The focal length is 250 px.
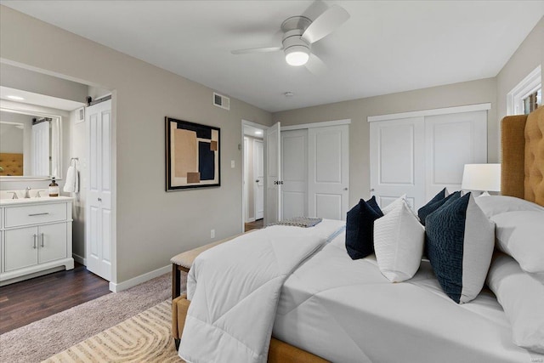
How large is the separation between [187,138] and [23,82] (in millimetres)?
1770

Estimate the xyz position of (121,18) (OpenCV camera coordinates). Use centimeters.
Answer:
(-119, -129, 199)

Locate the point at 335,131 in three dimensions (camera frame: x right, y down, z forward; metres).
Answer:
(1.08, -0.85, 4.30)

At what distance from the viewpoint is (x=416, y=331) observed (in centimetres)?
91

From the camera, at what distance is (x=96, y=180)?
116 inches

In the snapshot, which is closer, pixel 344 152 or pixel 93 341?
pixel 93 341

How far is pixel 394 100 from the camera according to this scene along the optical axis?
3.82 m

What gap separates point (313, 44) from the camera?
7.85ft

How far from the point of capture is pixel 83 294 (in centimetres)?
251

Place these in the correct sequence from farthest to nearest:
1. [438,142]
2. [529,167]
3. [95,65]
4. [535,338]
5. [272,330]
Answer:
[438,142]
[95,65]
[529,167]
[272,330]
[535,338]

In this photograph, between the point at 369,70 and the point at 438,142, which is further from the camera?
the point at 438,142

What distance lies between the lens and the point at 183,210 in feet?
10.6

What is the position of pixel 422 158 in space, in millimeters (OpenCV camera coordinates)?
(2194, -334, 3674)

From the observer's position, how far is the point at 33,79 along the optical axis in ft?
9.26

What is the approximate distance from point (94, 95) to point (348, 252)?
3462mm

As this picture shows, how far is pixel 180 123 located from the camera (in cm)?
315

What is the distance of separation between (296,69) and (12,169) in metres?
3.65

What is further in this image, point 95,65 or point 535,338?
point 95,65

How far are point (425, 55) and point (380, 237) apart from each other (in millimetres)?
2293

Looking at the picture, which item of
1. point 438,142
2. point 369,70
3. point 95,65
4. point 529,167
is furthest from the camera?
point 438,142

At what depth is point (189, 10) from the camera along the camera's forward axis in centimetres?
189

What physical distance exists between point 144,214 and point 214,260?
1.71 meters

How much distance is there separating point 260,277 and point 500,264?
41.2 inches
